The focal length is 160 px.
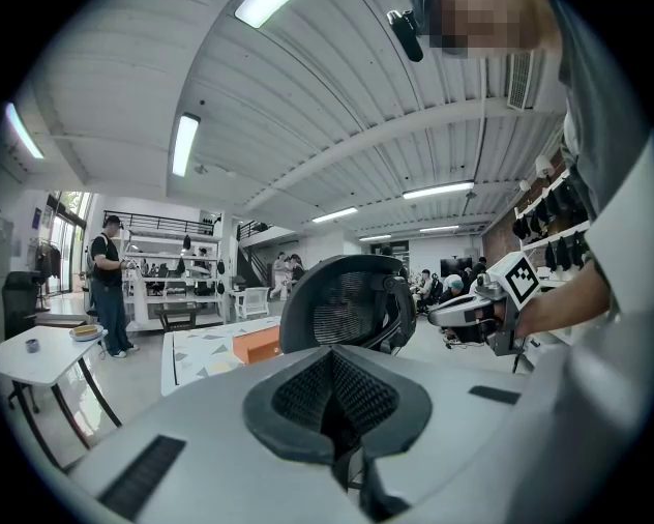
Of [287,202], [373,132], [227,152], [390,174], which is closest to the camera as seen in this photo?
[373,132]

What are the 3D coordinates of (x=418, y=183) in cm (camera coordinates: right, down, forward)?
(181.9, -156.2, 268.3)

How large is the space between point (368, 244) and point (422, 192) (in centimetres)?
328.1

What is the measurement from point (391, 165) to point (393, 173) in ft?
0.790

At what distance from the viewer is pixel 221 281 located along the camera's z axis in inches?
111.37

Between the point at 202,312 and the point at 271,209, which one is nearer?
the point at 202,312

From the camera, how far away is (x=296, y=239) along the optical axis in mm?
5529

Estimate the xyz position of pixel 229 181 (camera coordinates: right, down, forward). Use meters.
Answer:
(-1.927, -1.598, 2.609)

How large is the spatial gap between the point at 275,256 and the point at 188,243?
3.536 meters

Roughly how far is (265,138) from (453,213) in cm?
501.7

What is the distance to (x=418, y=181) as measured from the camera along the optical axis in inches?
103.08

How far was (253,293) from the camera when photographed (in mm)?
2597

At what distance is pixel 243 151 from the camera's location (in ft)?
6.177

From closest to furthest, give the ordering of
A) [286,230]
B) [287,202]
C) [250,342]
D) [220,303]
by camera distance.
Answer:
[250,342] → [220,303] → [287,202] → [286,230]

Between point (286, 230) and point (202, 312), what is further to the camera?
point (286, 230)

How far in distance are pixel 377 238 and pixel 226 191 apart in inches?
184.45

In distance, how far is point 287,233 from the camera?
16.406 feet

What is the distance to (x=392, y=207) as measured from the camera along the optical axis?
3553mm

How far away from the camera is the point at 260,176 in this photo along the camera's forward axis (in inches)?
101.47

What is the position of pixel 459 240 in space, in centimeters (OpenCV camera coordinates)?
(436.4, -71.4, 423.3)

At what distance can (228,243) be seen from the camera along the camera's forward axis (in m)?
3.308

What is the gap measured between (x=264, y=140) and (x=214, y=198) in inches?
92.63

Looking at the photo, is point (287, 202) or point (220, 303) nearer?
point (220, 303)
